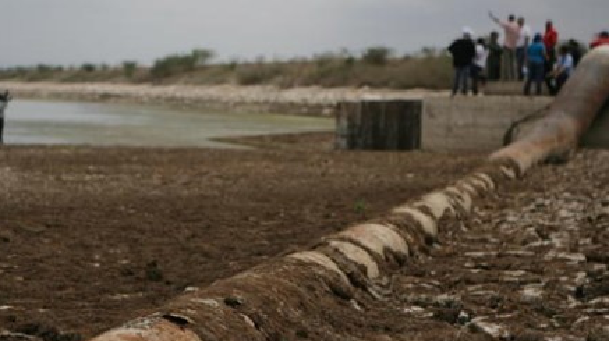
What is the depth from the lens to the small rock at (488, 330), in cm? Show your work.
Edges: (467, 322), (510, 335)
True size across the line of sight ≈ 24.4 cm
Apparent size = √((510 − 467)² + (335 − 322)²) = 45 px
Focal length ≈ 1050 px
Distance from the camera = focal length × true size / apparent size = 1050 × 24.4 / 45 = 569.3 cm
